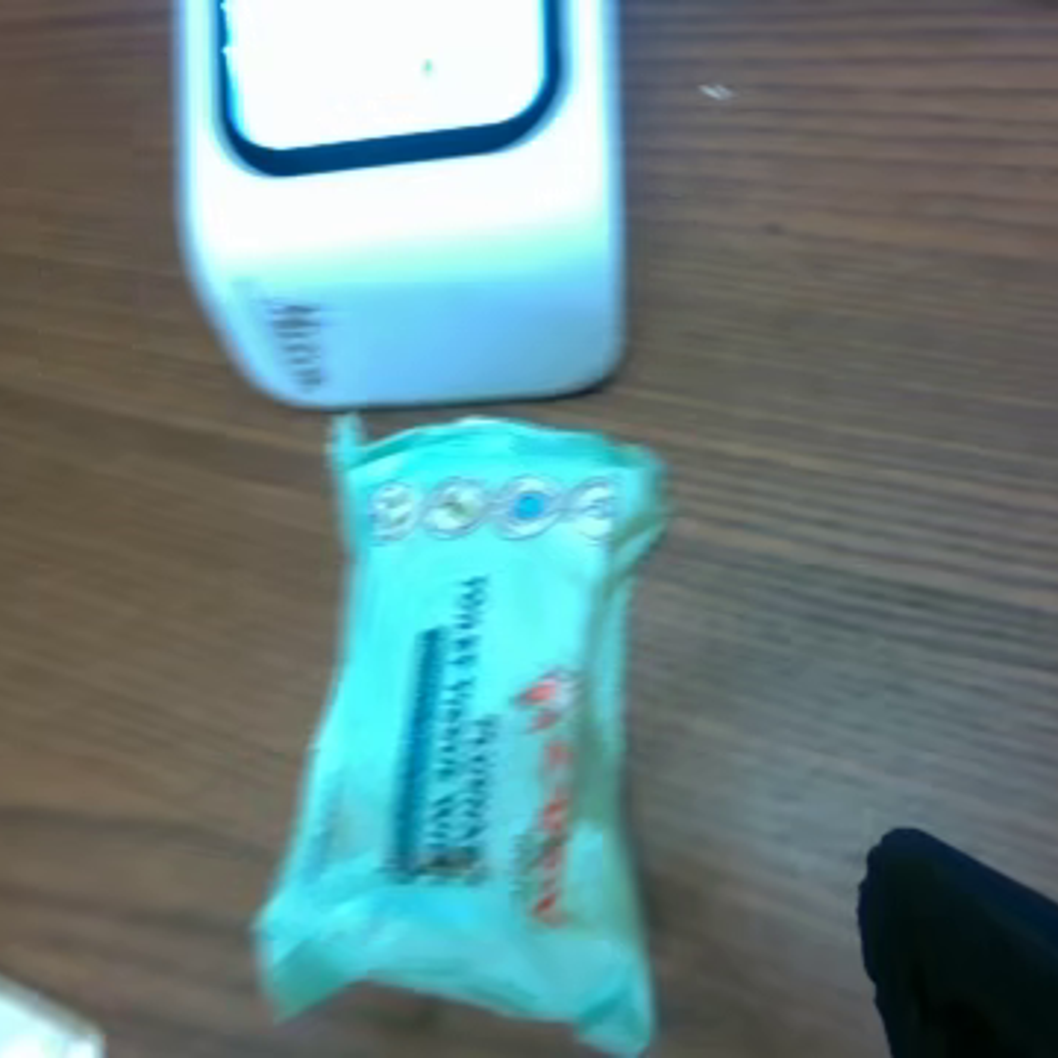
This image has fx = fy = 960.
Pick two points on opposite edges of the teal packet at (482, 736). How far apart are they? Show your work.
Physical size ≈ 12.6 cm
Endpoints: (452, 999), (518, 423)
Size in pixels = √((518 − 452)² + (999 − 423)²) = 580 px
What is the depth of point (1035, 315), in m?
0.21
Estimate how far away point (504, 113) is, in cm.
17.9
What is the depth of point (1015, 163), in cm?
22.5
